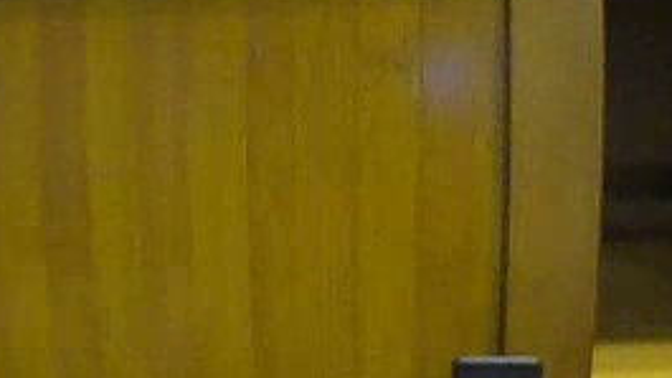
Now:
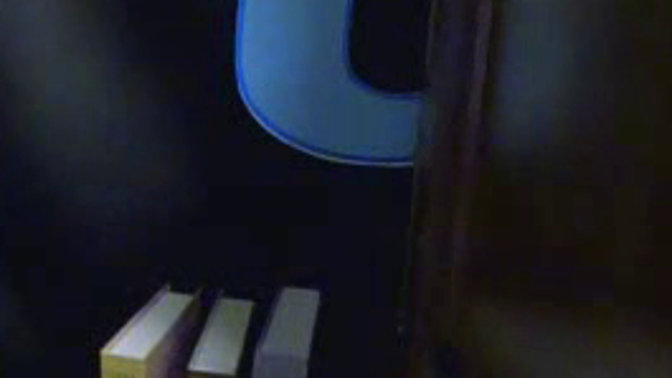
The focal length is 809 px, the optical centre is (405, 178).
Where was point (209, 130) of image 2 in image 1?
out of view
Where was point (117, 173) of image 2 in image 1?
out of view
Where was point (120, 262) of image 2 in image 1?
out of view
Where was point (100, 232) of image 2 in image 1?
out of view
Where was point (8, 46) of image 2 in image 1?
out of view
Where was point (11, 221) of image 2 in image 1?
out of view
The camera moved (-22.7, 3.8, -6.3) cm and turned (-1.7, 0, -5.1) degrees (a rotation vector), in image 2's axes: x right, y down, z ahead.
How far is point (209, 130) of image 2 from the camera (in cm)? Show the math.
In image 1: out of view, so can't triangulate
Depth by eye ≈ 73.8 cm
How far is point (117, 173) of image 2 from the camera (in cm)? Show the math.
In image 1: out of view, so can't triangulate
Depth by eye ≈ 73.4 cm
